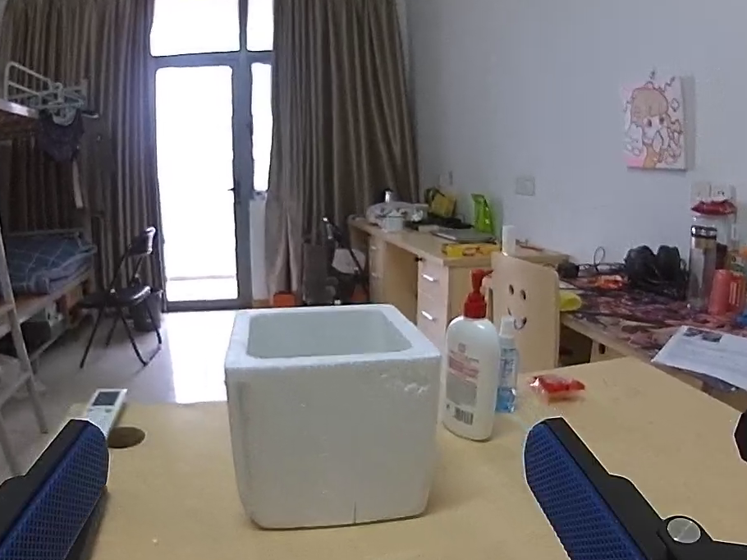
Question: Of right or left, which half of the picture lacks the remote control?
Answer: Right.

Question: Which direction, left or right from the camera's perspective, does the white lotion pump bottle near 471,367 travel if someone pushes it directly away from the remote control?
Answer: Right.

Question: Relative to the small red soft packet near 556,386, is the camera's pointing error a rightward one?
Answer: No.

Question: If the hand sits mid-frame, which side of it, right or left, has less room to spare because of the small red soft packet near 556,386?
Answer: Right.

